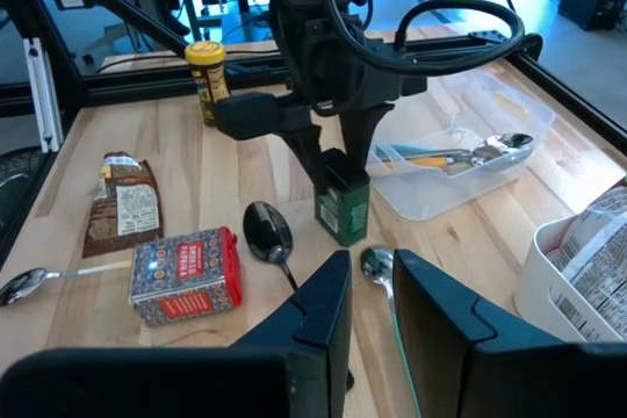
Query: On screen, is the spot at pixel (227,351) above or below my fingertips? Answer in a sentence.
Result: The spot at pixel (227,351) appears below the fingertips in the photo.
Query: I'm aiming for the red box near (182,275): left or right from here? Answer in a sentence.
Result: To reach the red box near (182,275), the hand has to go left.
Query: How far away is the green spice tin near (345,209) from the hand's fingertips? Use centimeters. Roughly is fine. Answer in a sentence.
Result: The green spice tin near (345,209) sits 23 centimetres from the gripper's fingertips.
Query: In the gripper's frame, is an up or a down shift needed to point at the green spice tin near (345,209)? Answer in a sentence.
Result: For pointing at the green spice tin near (345,209), the required vertical shift in the gripper's frame is down.
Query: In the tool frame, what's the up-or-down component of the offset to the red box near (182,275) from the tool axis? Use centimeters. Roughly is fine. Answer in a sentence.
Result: In the eye-in-hand camera, the up/down gap between the gripper's aim and the red box near (182,275) is 10 centimetres down.
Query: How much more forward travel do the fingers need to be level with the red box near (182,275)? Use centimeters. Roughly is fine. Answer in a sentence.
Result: Only counting the approach direction, the red box near (182,275) is forward of the fingertip plane by 17 centimetres.
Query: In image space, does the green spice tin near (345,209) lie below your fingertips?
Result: No.
